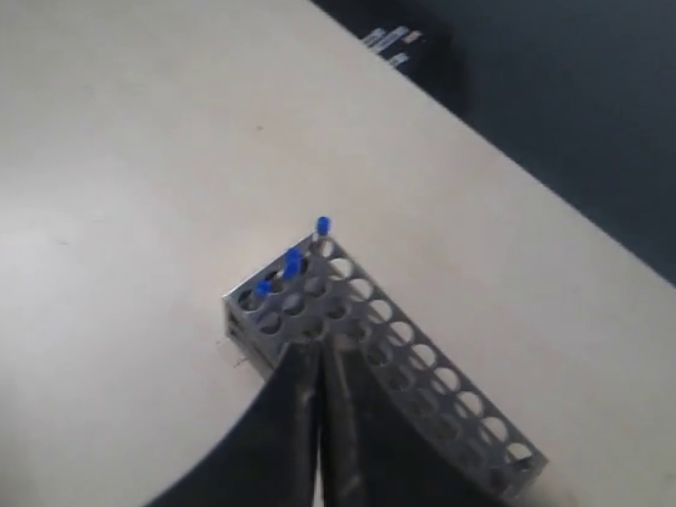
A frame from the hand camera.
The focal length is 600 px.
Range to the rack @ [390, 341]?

roughly 50.5 centimeters

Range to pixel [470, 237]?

roughly 65.9 centimeters

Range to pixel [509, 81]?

roughly 106.6 centimeters

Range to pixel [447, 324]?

roughly 60.9 centimeters

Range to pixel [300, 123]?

roughly 70.3 centimeters

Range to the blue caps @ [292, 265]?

roughly 50.8 centimeters

